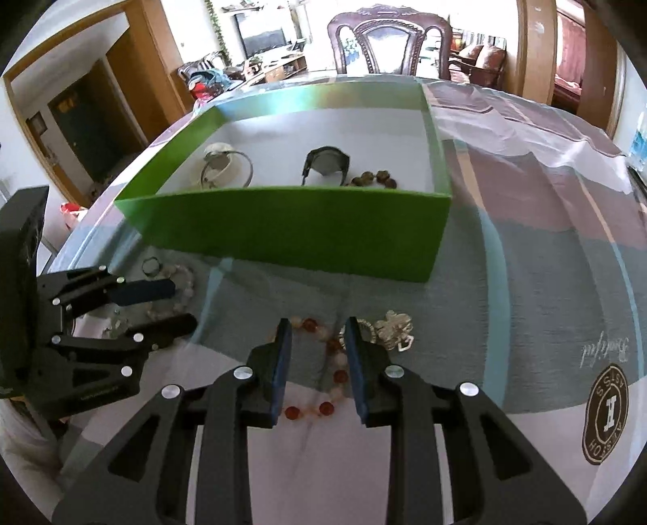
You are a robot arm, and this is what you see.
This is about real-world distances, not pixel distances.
range point (136, 367) to point (174, 104) = 3.51 metres
range point (273, 230) to point (386, 84) = 0.21 metres
range point (174, 261) to point (210, 288) = 0.06 metres
point (210, 288) distance from viewpoint = 0.18 metres
depth to point (174, 261) = 0.21 metres
point (273, 230) z distance from camera = 0.15 metres
point (174, 104) observed depth = 2.30 metres
